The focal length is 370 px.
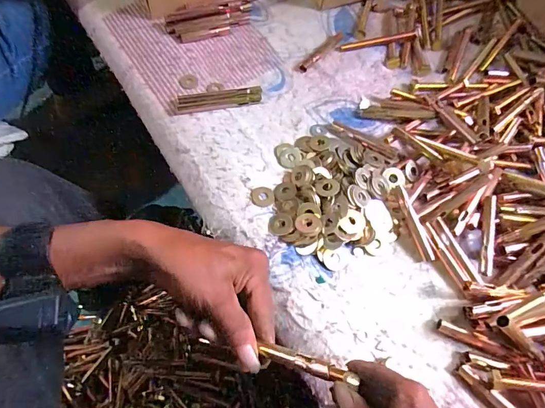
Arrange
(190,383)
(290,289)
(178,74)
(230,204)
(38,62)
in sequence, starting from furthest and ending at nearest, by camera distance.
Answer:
(38,62), (190,383), (178,74), (230,204), (290,289)

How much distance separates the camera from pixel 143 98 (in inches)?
17.92

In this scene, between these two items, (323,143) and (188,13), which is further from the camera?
(188,13)

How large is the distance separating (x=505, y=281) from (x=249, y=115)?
1.077ft

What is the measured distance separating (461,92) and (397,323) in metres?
0.308

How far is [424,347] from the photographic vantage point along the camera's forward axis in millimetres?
352

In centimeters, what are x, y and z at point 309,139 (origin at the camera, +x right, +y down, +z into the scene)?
(4.3, -7.7, 44.6)

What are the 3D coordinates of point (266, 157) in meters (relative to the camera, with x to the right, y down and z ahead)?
(-0.008, -0.054, 0.430)

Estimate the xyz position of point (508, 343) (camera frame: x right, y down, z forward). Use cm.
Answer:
(21.9, 13.0, 35.3)

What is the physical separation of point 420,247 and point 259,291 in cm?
19.5

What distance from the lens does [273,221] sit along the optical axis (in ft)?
1.285

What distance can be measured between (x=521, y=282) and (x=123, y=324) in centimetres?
67.3

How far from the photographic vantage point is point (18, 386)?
0.384 meters

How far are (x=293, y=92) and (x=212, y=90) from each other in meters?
0.104

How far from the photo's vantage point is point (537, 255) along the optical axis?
14.69 inches

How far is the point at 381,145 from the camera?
43.4 cm

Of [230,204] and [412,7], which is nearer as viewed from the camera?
[230,204]

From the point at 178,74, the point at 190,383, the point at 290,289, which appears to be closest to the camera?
the point at 290,289

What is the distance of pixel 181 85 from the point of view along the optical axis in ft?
1.511

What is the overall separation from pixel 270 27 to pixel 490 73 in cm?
30.7

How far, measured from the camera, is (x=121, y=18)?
503 mm

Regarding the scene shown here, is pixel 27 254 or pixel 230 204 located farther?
pixel 230 204

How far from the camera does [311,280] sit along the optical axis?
0.369 m
